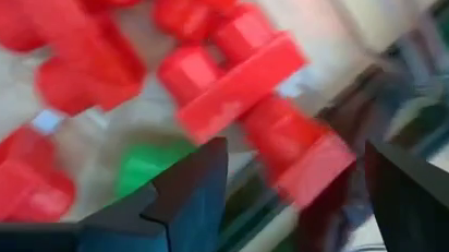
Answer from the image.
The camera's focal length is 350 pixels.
Which way should the gripper move sideways to line up with the green block at column 147, row 158, left or right?
Left.
Would going 0.036 metres forward leave the gripper's fingertips short of the green block at column 147, row 158?
Yes.
Gripper should avoid the green block at column 147, row 158. Up or down in the image?
Up.
